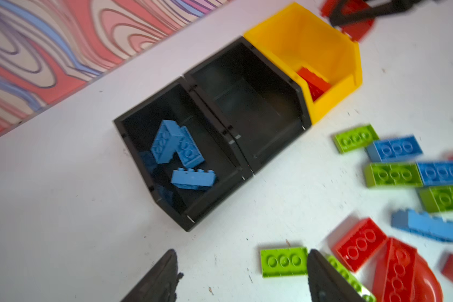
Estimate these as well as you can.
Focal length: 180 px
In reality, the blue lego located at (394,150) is 3.5 centimeters wide.
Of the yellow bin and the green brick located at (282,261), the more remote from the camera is the yellow bin.
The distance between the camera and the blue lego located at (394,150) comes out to 28.2 centimeters.
